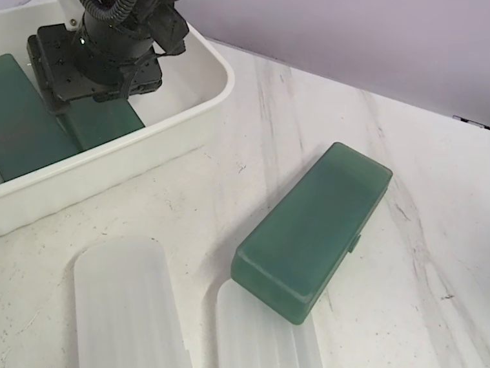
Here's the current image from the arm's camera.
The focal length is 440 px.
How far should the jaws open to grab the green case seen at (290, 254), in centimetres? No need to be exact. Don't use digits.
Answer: seven centimetres
